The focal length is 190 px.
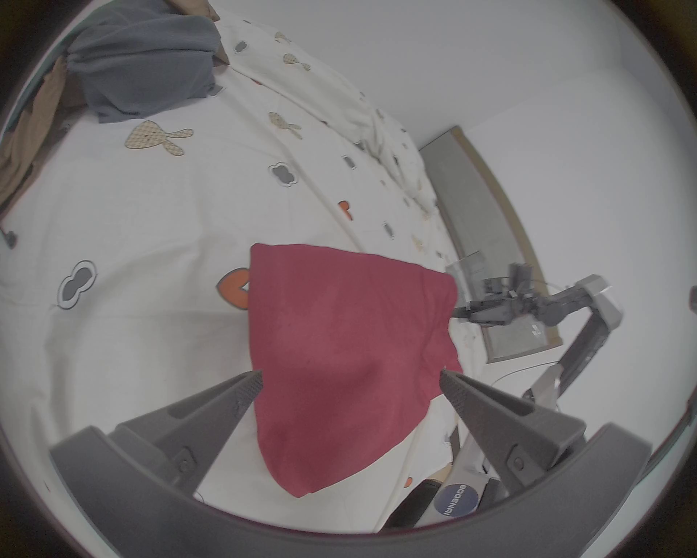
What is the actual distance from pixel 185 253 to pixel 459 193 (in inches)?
50.61

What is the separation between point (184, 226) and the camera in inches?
5.27

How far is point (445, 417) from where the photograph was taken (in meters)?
0.327

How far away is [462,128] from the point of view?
3.288 feet

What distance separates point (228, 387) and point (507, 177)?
1513mm

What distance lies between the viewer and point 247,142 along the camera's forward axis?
0.703ft

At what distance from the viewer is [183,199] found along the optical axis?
138 millimetres

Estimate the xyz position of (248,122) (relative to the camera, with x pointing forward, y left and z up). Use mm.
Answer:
(226, 162, 256)

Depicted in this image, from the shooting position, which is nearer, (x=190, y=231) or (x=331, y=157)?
(x=190, y=231)

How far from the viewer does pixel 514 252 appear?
779 millimetres

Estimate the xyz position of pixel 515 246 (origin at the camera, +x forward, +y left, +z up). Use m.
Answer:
(0.776, -0.869, 0.182)

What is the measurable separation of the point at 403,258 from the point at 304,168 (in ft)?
0.921

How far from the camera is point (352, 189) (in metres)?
0.374

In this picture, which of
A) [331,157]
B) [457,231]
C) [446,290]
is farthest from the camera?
[457,231]

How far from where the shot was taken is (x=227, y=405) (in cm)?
5.9

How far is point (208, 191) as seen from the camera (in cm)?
16.0

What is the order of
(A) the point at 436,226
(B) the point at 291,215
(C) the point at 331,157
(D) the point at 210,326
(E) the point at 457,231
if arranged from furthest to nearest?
(E) the point at 457,231, (A) the point at 436,226, (C) the point at 331,157, (B) the point at 291,215, (D) the point at 210,326

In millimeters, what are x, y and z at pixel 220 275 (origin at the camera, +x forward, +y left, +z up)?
(149, 114, 5)

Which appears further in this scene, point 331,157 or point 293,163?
point 331,157

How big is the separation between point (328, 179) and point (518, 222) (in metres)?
1.152

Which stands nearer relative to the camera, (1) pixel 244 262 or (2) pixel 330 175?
(1) pixel 244 262

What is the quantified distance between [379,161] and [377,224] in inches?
13.17

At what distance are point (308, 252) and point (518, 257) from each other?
3.588 feet
